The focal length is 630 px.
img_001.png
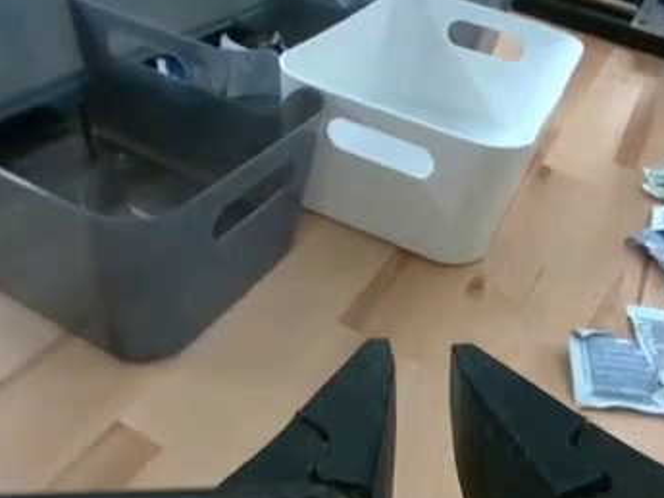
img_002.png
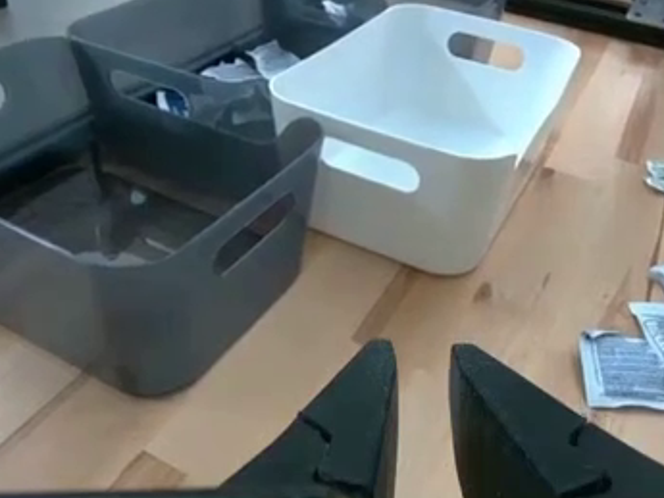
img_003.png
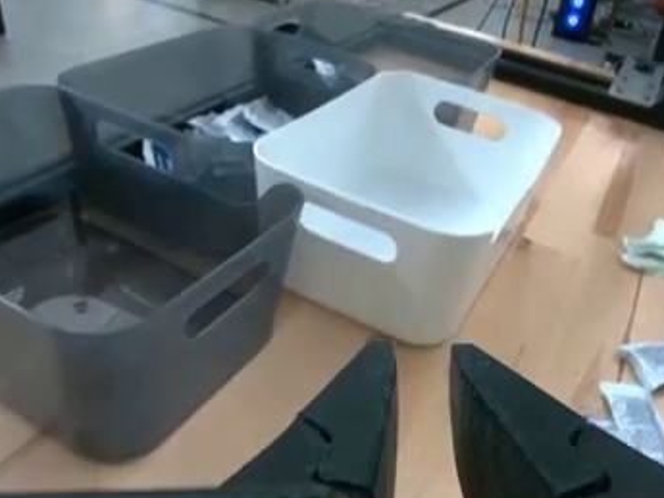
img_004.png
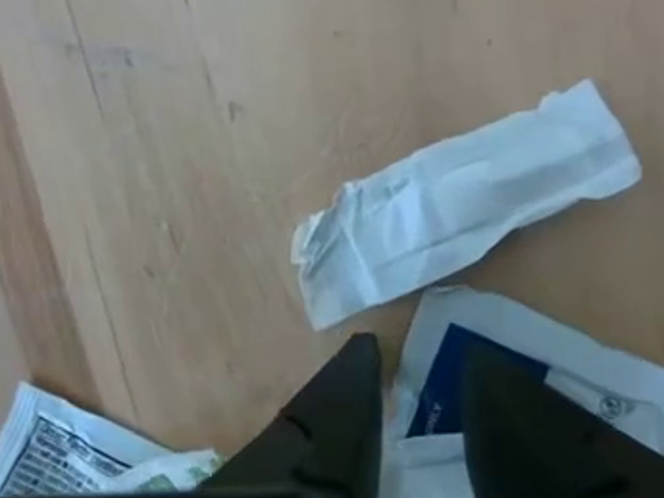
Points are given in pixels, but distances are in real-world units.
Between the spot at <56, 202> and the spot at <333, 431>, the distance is 3 inches.
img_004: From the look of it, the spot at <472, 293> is 4 inches from the camera.
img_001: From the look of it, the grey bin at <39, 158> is 15 inches from the camera.
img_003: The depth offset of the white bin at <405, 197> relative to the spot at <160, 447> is 8 inches.
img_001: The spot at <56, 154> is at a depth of 15 inches.
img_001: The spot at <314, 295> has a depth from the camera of 13 inches.
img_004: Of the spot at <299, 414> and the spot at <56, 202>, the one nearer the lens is the spot at <299, 414>.
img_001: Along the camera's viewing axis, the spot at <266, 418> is 10 inches out.
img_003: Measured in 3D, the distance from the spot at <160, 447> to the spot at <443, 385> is 6 inches.
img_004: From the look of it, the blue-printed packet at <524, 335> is 4 inches from the camera.
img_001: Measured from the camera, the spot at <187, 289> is 10 inches away.
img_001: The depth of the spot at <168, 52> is 14 inches.
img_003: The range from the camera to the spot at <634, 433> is 12 inches.
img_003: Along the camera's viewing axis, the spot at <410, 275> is 13 inches out.
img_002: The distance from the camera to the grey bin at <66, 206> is 15 inches.
